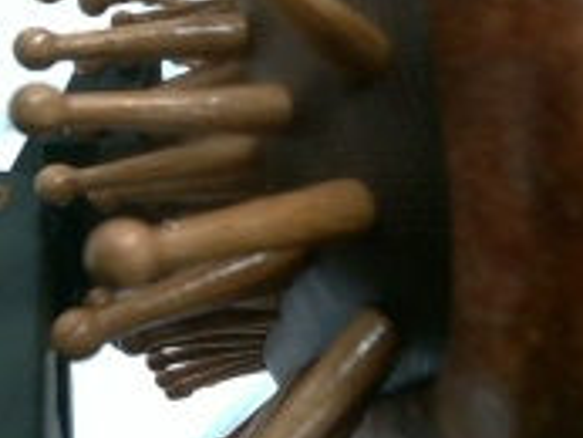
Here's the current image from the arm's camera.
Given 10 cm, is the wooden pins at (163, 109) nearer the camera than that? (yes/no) Yes
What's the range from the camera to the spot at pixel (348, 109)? 7.1 cm
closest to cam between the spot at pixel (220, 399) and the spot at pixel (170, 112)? The spot at pixel (170, 112)
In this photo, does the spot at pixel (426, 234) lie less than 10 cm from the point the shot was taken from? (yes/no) Yes
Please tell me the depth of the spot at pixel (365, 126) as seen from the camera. 7.0 cm
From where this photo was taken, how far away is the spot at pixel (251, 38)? 8.2 cm
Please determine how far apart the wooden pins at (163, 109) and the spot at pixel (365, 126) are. 2.3 cm
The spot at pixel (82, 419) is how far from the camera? 29.4 cm
